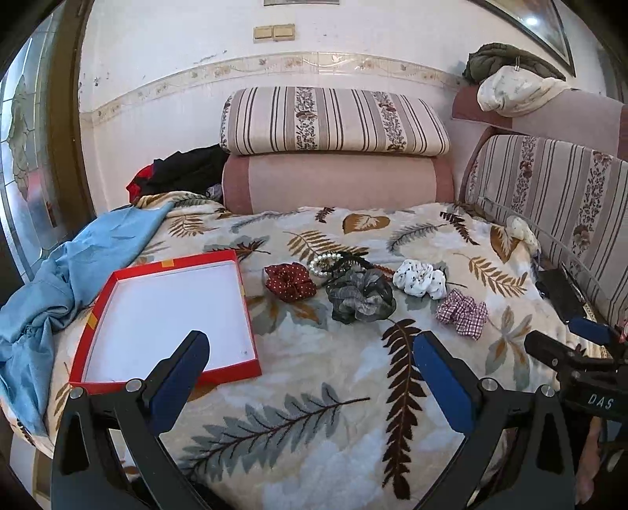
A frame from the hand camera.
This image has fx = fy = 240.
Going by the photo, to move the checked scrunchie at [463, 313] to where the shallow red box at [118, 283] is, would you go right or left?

Left

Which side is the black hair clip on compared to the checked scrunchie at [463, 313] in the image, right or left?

Left

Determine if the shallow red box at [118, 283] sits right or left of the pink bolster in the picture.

Left

